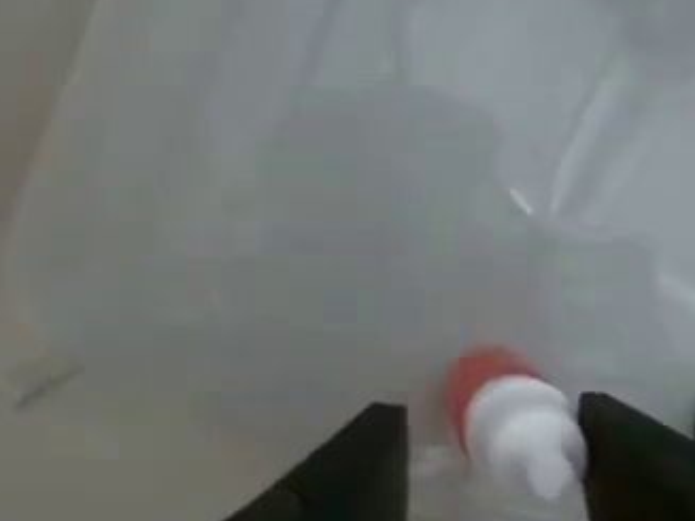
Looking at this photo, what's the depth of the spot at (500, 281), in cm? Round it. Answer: 13 cm.
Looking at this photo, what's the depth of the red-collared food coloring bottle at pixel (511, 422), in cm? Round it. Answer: 9 cm.
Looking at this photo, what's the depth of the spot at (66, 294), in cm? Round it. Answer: 13 cm.
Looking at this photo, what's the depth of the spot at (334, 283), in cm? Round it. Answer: 13 cm.
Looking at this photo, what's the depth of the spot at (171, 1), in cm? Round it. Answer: 12 cm.
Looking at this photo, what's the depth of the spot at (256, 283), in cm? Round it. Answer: 13 cm.
